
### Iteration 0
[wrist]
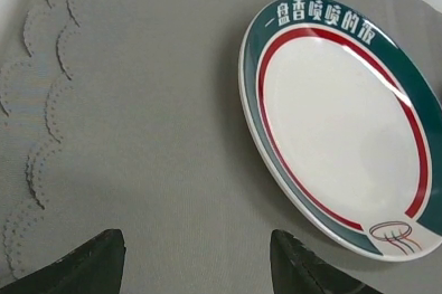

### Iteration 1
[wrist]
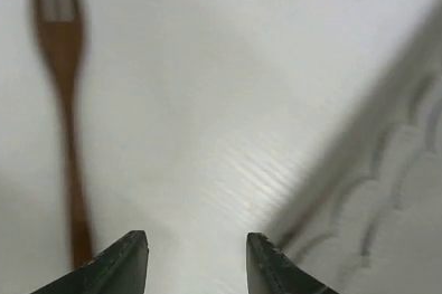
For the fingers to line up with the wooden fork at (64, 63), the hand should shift 0.066 metres left.
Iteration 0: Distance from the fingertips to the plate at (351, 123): 0.209 metres.
